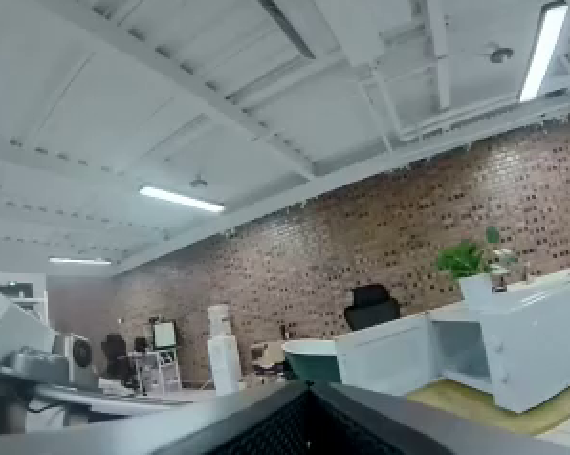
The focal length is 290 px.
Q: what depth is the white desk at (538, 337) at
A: 0.49 m
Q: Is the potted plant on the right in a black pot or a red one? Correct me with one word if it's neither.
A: White
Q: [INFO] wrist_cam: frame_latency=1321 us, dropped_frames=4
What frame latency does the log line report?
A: The log line reports a frame latency of 1321 us.
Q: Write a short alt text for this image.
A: A tilted view of a room with a brick wall, a white ceiling with strip lights, and white furniture.
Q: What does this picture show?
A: It shows an indoor workspace seen at a slant, with a brick wall, a dark office chair behind white furniture, a leafy plant in a pot, and long lights on a white beamed ceiling.
